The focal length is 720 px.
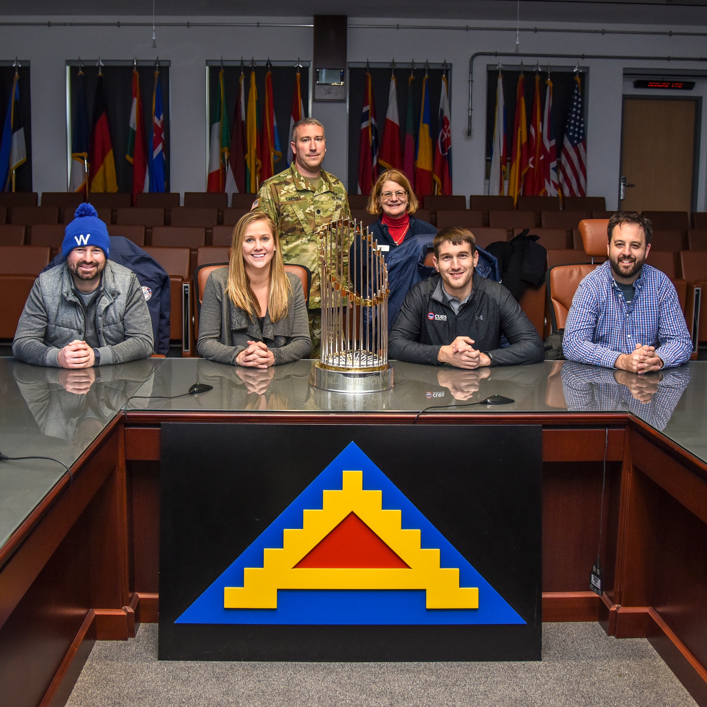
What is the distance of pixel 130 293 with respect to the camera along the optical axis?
2293mm

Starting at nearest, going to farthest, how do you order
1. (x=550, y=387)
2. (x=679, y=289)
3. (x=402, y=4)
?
(x=550, y=387), (x=679, y=289), (x=402, y=4)

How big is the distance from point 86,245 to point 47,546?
1150mm

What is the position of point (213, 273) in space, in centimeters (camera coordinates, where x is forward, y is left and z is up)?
(231, 45, 26)

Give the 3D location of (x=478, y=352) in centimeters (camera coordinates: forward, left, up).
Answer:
(213, -37, 0)

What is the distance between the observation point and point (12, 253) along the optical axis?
4.26 metres

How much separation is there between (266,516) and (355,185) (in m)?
6.79

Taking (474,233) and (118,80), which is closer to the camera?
(474,233)

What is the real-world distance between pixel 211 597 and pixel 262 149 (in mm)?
6682

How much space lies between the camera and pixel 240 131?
770cm

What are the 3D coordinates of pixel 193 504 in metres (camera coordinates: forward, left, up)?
(1.63, 0.36, -0.34)

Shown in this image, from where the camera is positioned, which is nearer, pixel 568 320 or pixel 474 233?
pixel 568 320

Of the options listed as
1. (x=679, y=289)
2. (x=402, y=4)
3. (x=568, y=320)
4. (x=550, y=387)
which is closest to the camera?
(x=550, y=387)

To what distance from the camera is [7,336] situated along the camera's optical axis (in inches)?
161

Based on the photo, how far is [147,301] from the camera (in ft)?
8.63

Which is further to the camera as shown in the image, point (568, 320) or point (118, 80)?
point (118, 80)

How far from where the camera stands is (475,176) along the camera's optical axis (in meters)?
8.02

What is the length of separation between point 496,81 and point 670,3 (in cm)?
180

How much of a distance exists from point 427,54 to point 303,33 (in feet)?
4.43

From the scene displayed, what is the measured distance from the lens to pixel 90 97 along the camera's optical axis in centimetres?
785

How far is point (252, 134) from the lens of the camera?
25.2ft

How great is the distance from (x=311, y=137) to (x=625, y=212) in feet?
3.82

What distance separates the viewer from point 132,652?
169 centimetres
